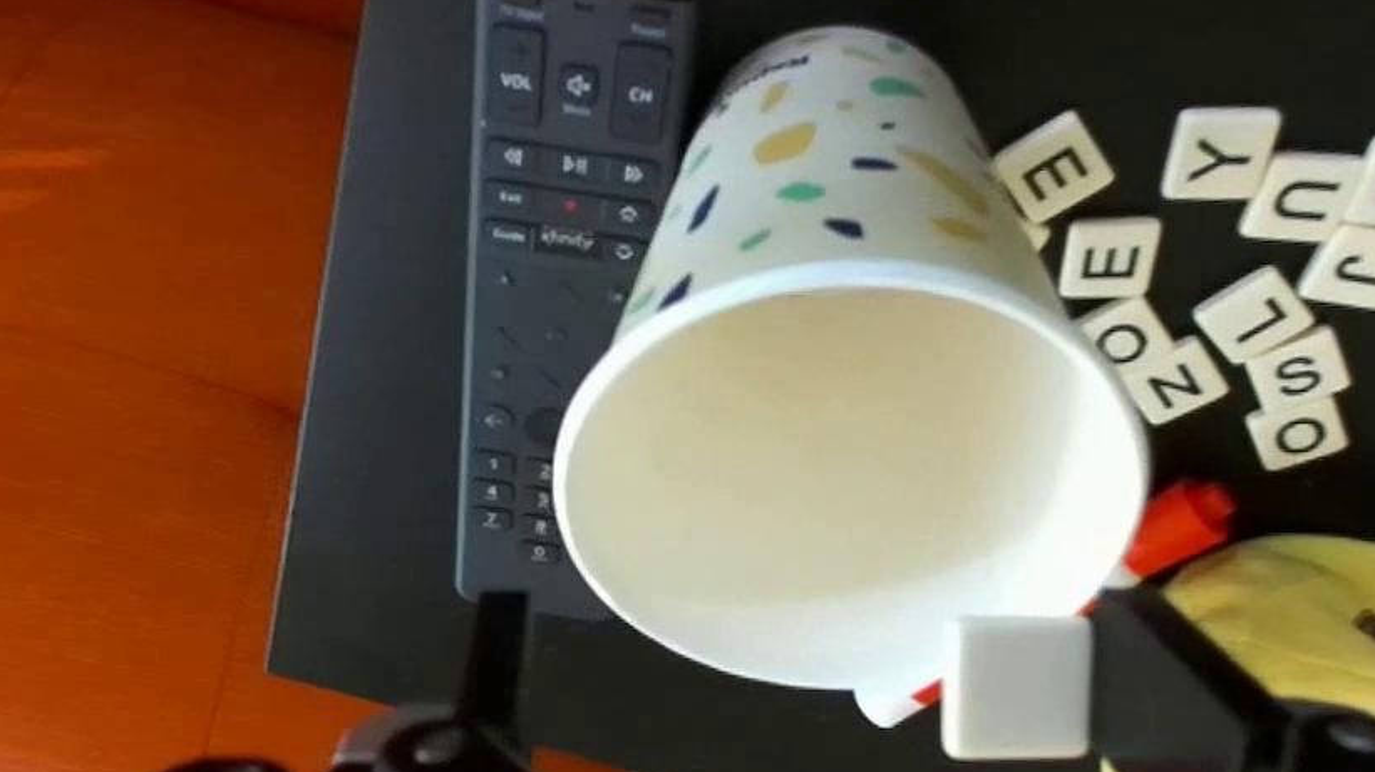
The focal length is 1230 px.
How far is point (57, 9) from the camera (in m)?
0.694
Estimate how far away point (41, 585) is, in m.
0.576
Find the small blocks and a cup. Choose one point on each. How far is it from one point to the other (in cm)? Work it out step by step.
Small blocks: at (1330, 221), depth ≈ 26.3 cm
Cup: at (853, 456), depth ≈ 24.2 cm
Gap across the image ≈ 11.8 cm
Depth gap = 26.3 − 24.2 = 2.1 cm
Distance = √(gap across the image² + depth gap²) = √(11.8² + 2.1²) = 12.0 cm
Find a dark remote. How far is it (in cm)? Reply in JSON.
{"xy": [576, 270], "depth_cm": 27.0}
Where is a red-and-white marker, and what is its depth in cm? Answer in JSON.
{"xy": [1179, 526], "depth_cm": 31.4}
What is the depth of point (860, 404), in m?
0.252
